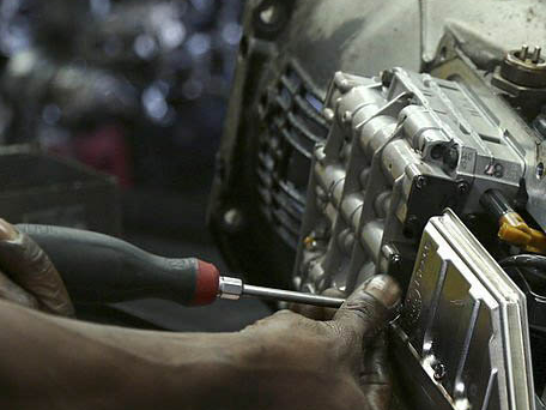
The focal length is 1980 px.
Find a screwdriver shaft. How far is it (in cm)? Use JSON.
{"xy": [271, 293], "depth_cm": 115.5}
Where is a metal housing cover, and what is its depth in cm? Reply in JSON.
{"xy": [466, 409], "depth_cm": 105.8}
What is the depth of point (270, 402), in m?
1.044
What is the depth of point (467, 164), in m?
1.140
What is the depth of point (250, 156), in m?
1.535
